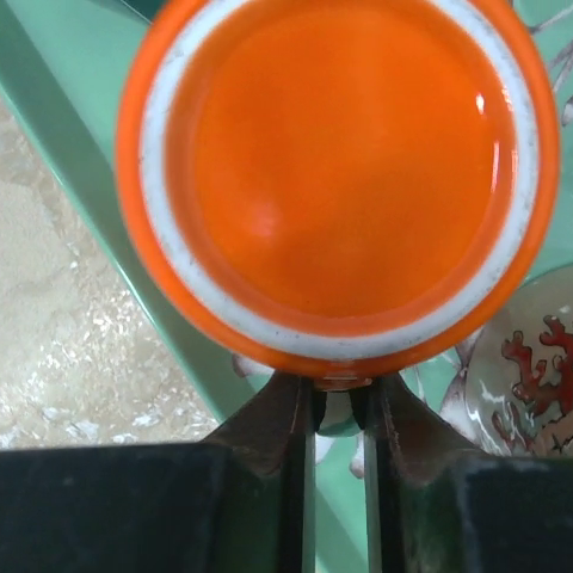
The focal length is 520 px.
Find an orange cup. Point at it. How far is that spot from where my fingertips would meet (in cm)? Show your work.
Where the fingertips would meet: at (340, 385), depth: about 14.8 cm
Orange cup: at (339, 131), depth: about 10.5 cm
Forward = object depth - fingertip depth = 10.5 - 14.8 = -4.3 cm
Right of the fingertips: about 0.0 cm
Down from the fingertips: about -5.9 cm
Straight-line distance = sqrt(forward^2 + right^2 + down^2) = sqrt((-4.3)^2 + 0.0^2 + (-5.9)^2) = 7.3 cm
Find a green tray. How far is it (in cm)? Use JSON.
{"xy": [54, 47], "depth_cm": 16.7}
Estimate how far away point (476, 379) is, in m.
0.19
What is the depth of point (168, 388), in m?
0.20
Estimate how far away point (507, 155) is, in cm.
10.2
